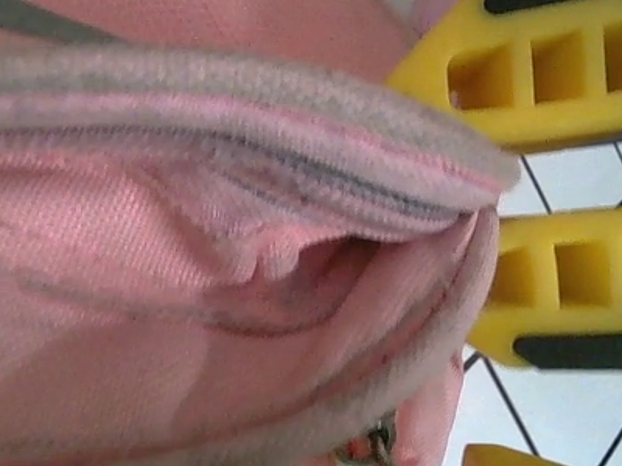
Can you tell how far the point at [597, 253] is from the camera? Tell me briefly.
Somewhere near 9.7 cm.
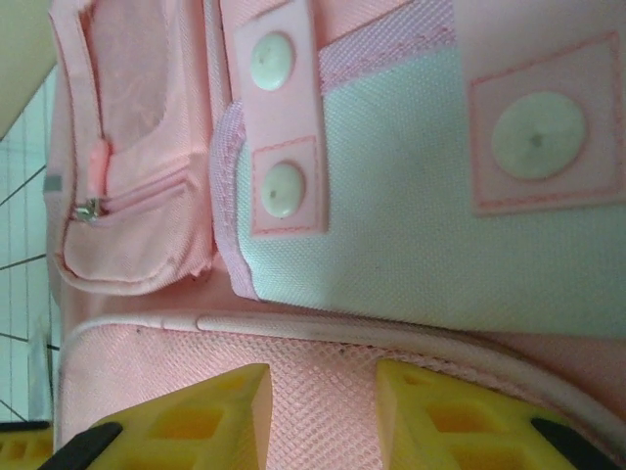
Can you tell how far the point at [392, 274] is from the camera? Tell me briefly.
Somewhere near 9.1 cm.
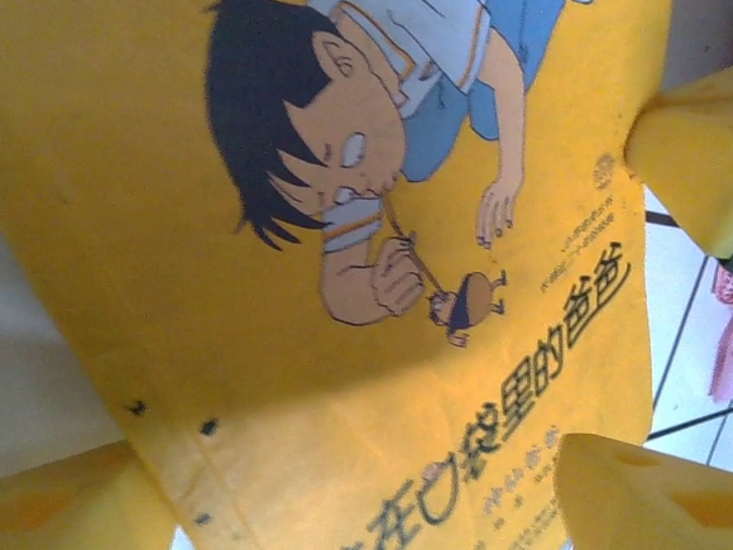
Can you tell how far the point at [444, 199] is from the camera? Tell me briefly.
Somewhere near 10.4 cm.
